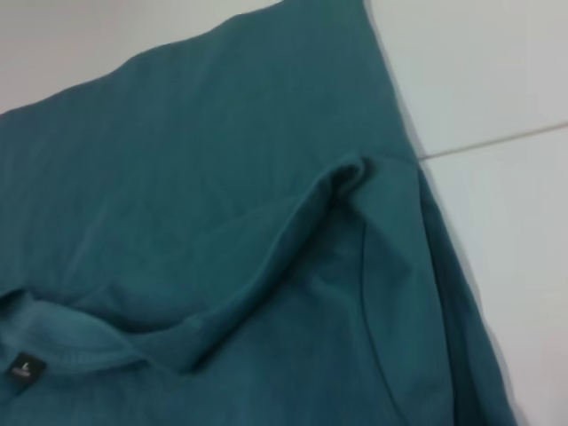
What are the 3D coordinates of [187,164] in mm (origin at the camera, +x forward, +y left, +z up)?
(387, 73, 36)

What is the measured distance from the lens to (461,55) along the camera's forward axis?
1.151 feet

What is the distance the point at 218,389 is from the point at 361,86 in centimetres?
21.7

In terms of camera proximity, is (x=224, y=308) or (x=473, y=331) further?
(x=224, y=308)

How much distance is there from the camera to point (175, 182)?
381 millimetres

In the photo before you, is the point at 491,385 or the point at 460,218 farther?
the point at 460,218

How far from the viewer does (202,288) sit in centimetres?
31.4

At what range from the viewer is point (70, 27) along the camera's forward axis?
606 millimetres

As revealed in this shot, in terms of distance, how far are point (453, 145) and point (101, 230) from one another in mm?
242

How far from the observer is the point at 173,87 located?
454mm

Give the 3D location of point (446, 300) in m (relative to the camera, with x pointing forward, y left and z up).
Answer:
(0.255, -0.074, -0.040)

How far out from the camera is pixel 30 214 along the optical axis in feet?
1.38

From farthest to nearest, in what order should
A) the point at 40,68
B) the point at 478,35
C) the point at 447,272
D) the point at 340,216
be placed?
the point at 40,68
the point at 478,35
the point at 340,216
the point at 447,272

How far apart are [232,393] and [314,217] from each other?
10.0cm

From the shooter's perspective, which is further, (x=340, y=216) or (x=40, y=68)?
(x=40, y=68)

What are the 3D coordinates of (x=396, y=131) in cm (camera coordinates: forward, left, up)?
(33.1, -6.6, 5.1)

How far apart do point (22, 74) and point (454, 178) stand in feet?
1.60

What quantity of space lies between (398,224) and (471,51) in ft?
0.47

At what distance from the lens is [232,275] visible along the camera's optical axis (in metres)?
0.31

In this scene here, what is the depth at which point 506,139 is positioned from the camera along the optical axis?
300 mm

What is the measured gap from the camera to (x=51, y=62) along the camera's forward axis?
1.869 ft

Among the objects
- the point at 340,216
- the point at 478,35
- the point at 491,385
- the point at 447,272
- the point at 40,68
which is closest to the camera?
the point at 491,385

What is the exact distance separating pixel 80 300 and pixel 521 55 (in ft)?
1.03
